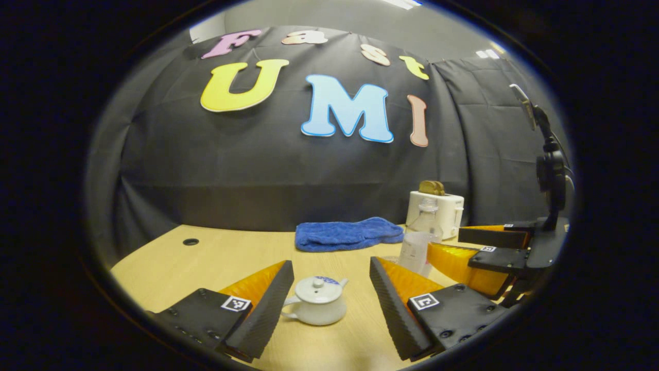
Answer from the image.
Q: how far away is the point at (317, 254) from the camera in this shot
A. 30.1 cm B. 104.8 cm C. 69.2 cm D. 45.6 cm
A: D. 45.6 cm
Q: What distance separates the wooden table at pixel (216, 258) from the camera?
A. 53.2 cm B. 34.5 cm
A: B. 34.5 cm
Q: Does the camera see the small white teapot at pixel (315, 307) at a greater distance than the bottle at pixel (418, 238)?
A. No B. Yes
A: A. No
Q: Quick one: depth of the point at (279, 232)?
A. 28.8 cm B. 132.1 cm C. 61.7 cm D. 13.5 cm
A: C. 61.7 cm
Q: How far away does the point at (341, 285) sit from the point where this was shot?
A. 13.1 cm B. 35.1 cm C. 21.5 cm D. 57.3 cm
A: C. 21.5 cm
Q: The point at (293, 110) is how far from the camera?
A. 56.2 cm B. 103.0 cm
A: A. 56.2 cm
